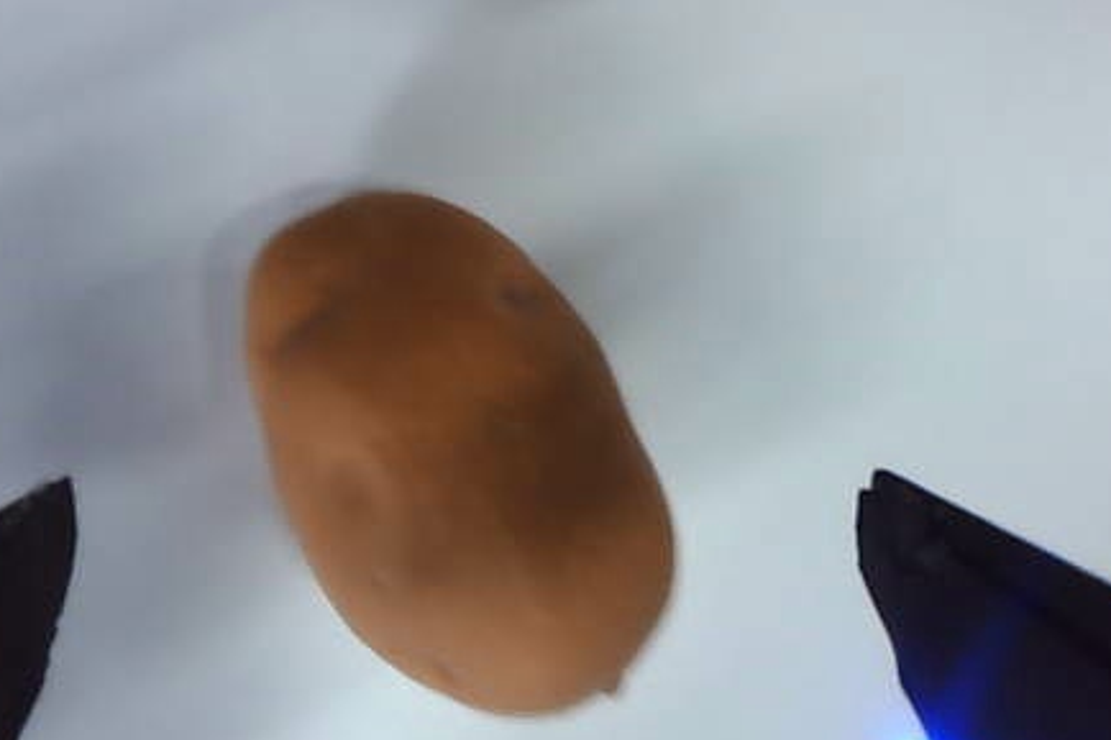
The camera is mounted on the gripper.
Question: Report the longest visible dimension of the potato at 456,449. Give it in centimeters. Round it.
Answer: About 9 centimeters, I think.

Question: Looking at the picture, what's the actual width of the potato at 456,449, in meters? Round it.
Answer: Roughly 0.06 meters.

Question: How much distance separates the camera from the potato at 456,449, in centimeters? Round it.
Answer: 17 centimeters from the camera.

